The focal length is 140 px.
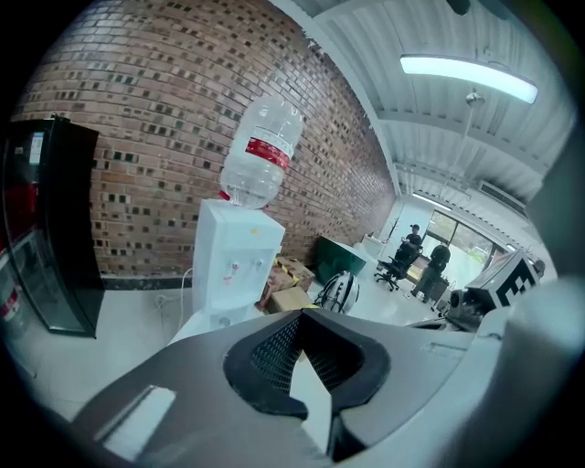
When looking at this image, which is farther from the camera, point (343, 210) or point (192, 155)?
point (343, 210)

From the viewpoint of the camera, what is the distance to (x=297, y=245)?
1.627 metres

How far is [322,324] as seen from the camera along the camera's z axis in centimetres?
7.7

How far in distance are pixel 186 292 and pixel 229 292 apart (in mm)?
683

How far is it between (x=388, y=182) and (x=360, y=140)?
78.57 inches

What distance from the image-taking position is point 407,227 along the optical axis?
12.080 feet

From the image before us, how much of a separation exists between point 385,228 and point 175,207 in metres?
5.015

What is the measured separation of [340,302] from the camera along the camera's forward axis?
1.134m

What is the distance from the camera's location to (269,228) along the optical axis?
51.1 centimetres

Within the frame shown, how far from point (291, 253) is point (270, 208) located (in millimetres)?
662

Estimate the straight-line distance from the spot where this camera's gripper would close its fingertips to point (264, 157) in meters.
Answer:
0.444

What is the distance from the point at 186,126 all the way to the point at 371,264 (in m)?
3.225

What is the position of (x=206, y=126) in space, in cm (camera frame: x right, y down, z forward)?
(-50.8, -63.0, 59.3)

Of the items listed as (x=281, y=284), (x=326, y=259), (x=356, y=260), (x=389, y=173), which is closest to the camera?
(x=281, y=284)

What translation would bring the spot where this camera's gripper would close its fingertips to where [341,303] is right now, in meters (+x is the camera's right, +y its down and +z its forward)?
(0.417, 0.565, 1.024)

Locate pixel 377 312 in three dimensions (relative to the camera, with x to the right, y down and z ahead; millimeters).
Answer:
(1167, 1072, 1606)

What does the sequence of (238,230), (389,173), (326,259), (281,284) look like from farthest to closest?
(389,173) → (326,259) → (281,284) → (238,230)

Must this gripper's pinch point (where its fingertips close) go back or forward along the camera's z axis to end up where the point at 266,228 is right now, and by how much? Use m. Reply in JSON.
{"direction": "forward", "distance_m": 0.392}

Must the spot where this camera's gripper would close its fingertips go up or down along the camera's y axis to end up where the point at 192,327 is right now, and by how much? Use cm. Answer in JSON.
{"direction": "down", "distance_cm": 30.7}

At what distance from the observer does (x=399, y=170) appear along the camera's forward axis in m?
2.519

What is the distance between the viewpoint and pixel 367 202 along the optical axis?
2.430 metres

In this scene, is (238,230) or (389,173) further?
(389,173)

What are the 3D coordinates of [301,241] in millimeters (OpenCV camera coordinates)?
(84, 77, 1642)

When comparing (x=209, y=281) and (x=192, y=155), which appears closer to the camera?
(x=209, y=281)

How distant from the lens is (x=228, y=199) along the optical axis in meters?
0.462

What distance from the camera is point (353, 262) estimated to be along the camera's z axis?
148.2 cm

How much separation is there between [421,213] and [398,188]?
1202mm
